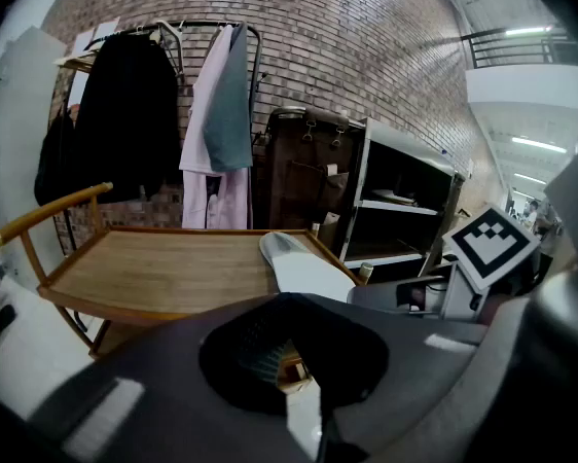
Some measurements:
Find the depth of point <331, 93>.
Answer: around 28.7 in
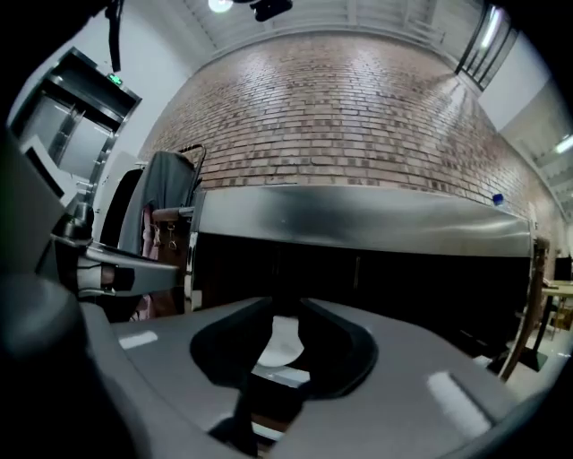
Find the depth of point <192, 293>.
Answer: around 8.2 in
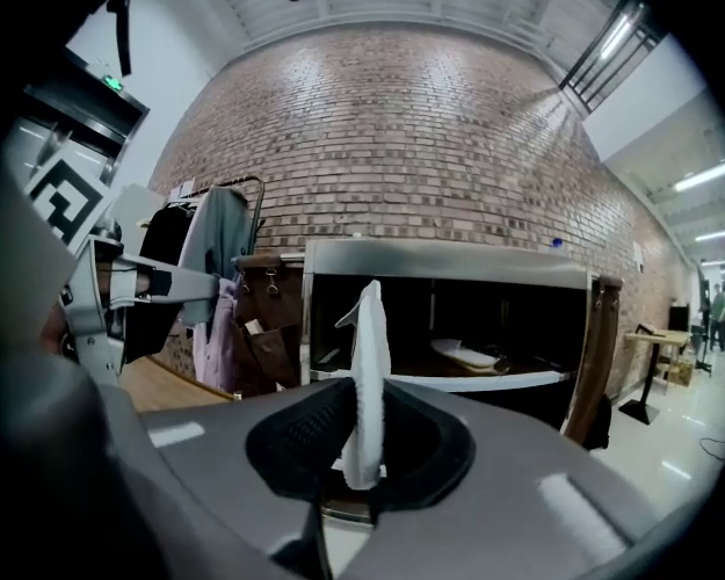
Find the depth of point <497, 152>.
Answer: around 30.4 in
